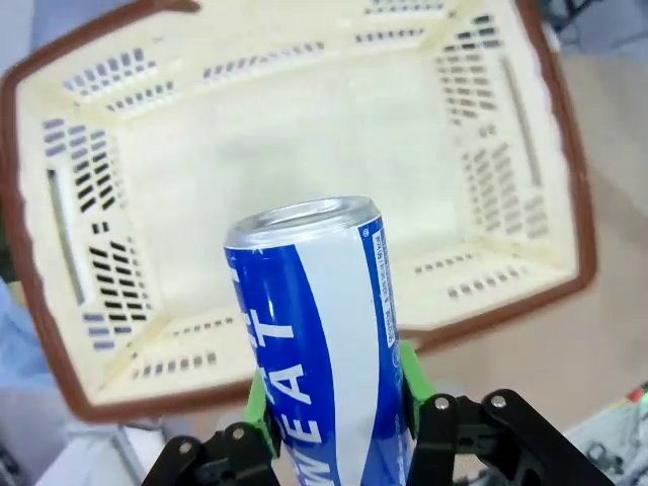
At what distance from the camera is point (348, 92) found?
0.377 metres

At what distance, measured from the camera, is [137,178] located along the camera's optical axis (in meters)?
0.370

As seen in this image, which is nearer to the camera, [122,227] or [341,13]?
[341,13]

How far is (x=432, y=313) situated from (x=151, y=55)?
0.285 meters

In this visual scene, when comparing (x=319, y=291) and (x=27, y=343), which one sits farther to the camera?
(x=27, y=343)

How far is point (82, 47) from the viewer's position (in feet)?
0.609

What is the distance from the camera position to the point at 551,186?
22.9 cm

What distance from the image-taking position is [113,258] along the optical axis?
0.309 m

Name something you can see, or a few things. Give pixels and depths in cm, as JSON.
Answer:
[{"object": "basket", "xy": [305, 152], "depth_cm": 38.2}]

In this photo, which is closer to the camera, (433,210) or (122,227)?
(122,227)

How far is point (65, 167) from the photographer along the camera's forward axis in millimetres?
240

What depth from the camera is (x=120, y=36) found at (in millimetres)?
195

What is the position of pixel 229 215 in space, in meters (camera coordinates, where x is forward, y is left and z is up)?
(0.385, 0.094, 0.038)

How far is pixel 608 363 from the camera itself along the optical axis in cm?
46.9

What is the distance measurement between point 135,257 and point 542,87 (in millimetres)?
396

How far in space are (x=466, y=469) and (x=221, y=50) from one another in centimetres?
61.7

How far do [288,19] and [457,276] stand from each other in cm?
25.1

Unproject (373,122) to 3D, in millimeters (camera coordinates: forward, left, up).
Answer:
(383, -61, 141)
